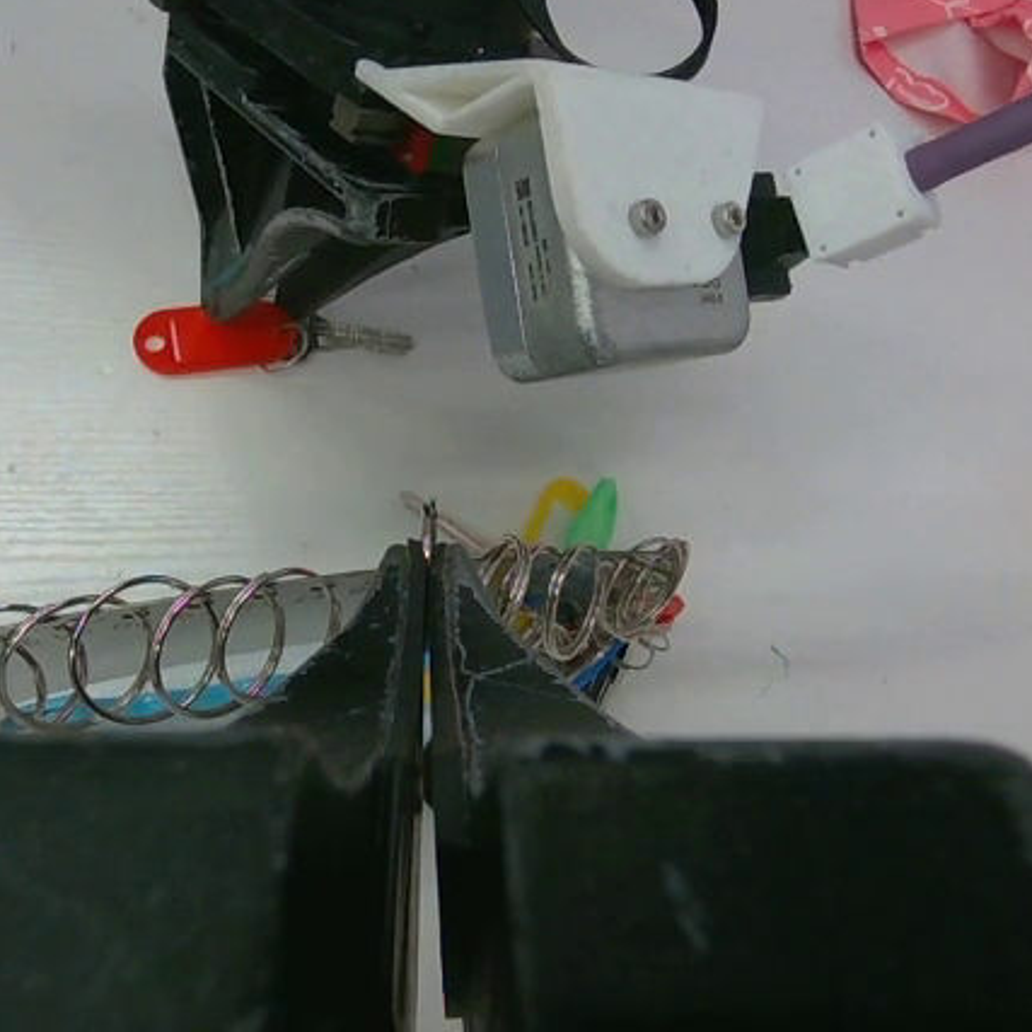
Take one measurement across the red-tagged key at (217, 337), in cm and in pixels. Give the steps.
Actual size ≈ 5.0 cm
Opposite edges: (134, 346), (299, 329)
Size in pixels = √((299 − 134)² + (346 − 329)²) = 166 px
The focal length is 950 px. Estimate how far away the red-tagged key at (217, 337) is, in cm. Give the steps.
Depth = focal length × actual size ÷ size in pixels = 950 × 5.0 ÷ 166 = 28.6 cm
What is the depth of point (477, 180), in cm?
15.4
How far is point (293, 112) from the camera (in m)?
0.20
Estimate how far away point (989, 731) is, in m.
0.32
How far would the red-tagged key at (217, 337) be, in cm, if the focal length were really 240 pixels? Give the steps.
Depth = focal length × actual size ÷ size in pixels = 240 × 5.0 ÷ 166 = 7.2 cm
